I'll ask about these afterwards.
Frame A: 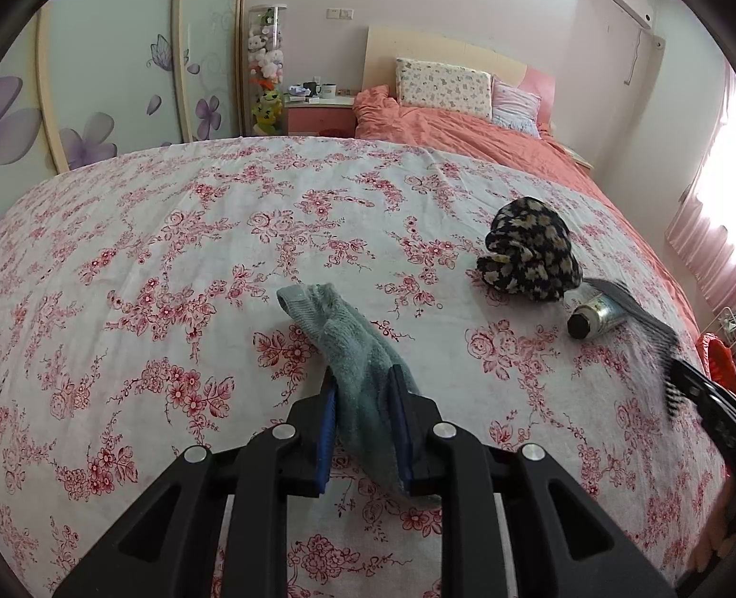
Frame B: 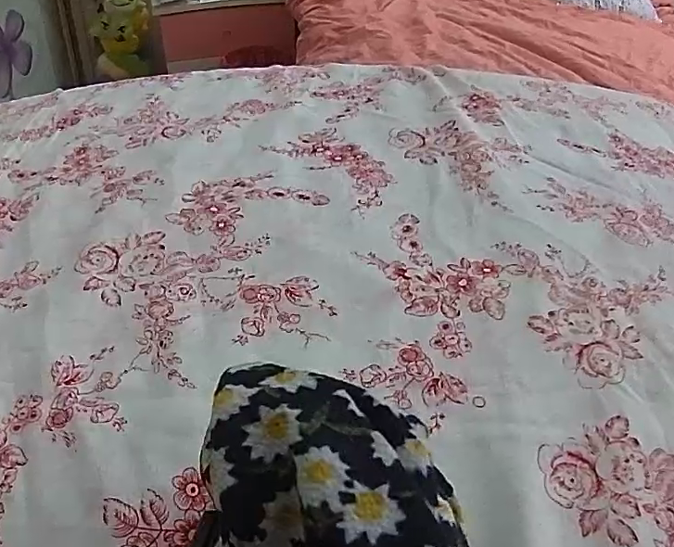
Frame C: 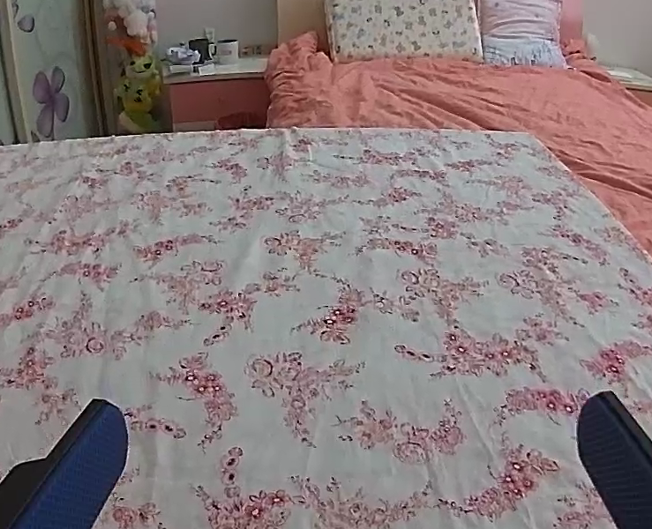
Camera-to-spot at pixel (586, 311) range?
38.2cm.

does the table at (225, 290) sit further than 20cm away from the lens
Yes.

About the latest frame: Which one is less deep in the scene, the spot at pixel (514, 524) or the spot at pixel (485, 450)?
The spot at pixel (514, 524).

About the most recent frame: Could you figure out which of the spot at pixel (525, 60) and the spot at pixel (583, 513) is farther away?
The spot at pixel (525, 60).

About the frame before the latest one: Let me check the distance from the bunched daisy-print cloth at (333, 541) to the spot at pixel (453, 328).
10.6cm.

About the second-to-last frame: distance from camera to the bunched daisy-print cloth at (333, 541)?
7.9cm.

